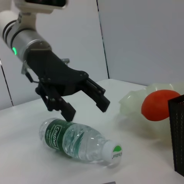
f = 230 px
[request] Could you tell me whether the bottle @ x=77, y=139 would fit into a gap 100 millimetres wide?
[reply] Yes
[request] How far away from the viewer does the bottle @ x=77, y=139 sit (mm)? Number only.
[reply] 392
